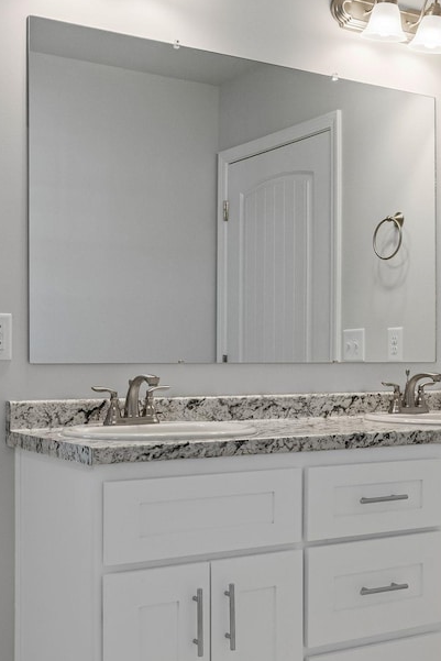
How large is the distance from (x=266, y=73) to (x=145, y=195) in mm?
552

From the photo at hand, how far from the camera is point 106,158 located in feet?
8.04

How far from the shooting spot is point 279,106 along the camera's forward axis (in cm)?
270

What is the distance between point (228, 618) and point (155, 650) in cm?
18

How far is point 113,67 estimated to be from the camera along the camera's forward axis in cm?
246

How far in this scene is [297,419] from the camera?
2.67m

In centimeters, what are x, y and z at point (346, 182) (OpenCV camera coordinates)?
(40, -47, 285)

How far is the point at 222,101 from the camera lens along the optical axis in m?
2.61

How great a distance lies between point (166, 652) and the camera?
73.7 inches

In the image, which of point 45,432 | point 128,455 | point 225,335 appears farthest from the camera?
point 225,335

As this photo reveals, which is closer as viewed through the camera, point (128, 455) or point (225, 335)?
point (128, 455)

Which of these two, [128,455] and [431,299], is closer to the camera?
[128,455]

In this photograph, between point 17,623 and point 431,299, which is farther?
point 431,299

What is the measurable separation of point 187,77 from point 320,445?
3.73ft

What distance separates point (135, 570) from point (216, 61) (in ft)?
4.85

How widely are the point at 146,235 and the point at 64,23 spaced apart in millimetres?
589

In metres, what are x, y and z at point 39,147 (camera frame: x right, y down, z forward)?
(-0.47, -0.47, 2.36)

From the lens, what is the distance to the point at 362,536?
7.06ft

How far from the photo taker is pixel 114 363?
2443mm

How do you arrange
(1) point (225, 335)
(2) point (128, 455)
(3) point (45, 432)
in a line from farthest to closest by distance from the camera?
(1) point (225, 335) > (3) point (45, 432) > (2) point (128, 455)

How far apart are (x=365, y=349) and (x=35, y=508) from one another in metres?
1.20

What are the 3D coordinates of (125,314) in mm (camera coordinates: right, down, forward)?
(-255, -44, 2462)

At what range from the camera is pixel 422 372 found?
2968mm
